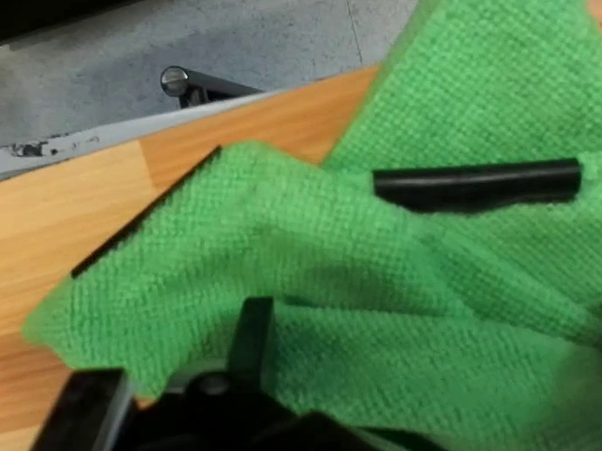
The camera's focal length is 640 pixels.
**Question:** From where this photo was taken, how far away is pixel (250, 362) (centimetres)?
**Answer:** The camera is 12.3cm from pixel (250, 362).

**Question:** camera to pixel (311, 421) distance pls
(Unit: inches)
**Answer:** The camera is 3.7in from pixel (311, 421).

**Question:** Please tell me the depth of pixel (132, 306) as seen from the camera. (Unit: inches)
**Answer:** It's 6.5in away.

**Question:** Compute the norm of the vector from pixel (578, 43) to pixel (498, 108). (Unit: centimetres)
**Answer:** Approximately 2.3cm.

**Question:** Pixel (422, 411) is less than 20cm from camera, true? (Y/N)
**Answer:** Y

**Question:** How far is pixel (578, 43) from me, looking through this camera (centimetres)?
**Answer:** About 14.9cm.

